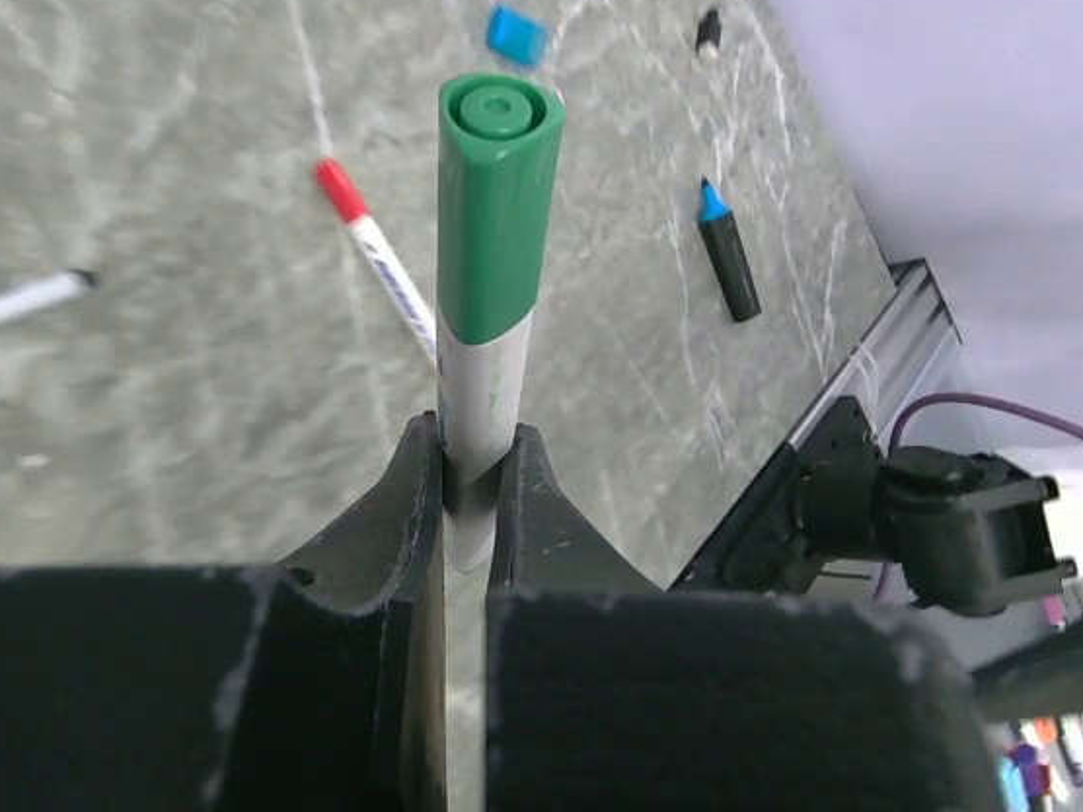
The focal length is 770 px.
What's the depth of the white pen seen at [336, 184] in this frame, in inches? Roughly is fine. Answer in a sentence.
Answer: Seen from the camera, the white pen seen at [336, 184] lies at a depth of 14 inches.
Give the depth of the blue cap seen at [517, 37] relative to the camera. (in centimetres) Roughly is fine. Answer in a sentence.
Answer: Along the camera's viewing axis, the blue cap seen at [517, 37] is 42 centimetres out.
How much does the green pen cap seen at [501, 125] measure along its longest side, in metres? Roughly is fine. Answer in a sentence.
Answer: The true length of the green pen cap seen at [501, 125], not its pixel size, is 0.03 metres.
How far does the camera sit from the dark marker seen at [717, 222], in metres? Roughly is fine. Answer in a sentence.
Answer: Relative to the camera, the dark marker seen at [717, 222] sits at a depth of 0.50 metres.
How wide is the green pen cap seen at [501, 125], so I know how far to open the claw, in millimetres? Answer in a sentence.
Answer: The true width of the green pen cap seen at [501, 125] is 13 millimetres.
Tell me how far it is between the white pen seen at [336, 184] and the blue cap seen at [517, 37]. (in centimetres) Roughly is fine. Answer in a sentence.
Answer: distance from the white pen seen at [336, 184] to the blue cap seen at [517, 37] is roughly 15 centimetres
